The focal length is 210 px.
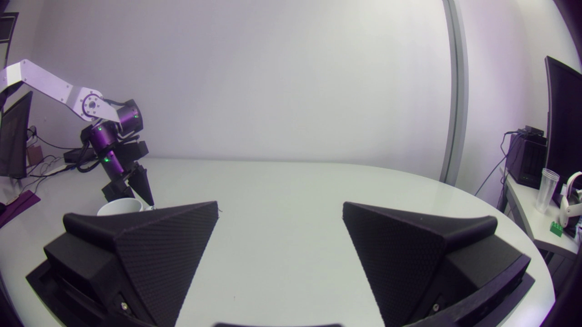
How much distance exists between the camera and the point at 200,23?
673mm

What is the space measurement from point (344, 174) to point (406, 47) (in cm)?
58.1

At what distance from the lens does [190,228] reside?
7.5 centimetres

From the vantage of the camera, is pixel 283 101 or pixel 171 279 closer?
pixel 171 279

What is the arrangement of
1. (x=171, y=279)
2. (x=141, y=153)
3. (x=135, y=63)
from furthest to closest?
(x=135, y=63), (x=141, y=153), (x=171, y=279)

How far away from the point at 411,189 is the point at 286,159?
1.538 ft

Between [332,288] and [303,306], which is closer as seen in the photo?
[303,306]

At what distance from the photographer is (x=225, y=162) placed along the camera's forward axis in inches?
30.77

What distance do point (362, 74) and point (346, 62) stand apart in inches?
2.99

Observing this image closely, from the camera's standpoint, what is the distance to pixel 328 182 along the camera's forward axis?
60.1 centimetres

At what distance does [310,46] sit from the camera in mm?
686

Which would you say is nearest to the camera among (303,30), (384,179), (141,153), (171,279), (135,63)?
(171,279)

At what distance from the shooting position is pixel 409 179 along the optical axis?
1.973ft

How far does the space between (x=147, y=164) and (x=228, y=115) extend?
407mm

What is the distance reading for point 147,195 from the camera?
1.216ft

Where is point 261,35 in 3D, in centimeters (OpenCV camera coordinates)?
(-8.1, -43.8, 68.3)

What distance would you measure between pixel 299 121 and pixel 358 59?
0.332 metres

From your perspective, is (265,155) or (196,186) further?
(265,155)

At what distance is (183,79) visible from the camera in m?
0.741

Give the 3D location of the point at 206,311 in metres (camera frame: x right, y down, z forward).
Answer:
(-0.096, 0.197, 0.190)

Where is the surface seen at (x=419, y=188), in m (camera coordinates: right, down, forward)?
(0.414, 0.107, 0.526)

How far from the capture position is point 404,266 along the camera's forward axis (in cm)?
5.5

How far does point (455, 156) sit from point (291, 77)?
0.647m
